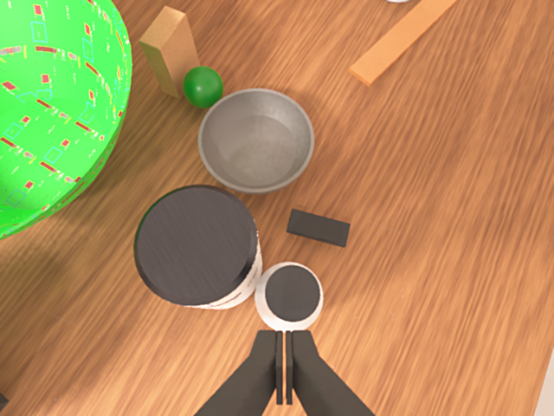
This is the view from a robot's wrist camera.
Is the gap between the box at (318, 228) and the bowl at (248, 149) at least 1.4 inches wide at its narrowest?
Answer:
No.
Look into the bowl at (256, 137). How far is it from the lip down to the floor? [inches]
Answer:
0.9
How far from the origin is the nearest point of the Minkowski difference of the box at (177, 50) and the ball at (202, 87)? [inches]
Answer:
0.2
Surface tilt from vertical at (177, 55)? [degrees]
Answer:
0
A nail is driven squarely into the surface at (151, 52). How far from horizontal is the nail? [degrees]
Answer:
0
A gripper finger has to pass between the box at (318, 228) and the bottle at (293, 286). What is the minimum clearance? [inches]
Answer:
1.5
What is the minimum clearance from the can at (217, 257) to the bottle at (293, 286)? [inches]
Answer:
0.2
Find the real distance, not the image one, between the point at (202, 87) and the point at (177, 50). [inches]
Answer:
1.5
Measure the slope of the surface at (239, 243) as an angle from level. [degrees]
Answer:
0
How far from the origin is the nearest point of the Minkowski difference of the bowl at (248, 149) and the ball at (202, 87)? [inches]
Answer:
0.4
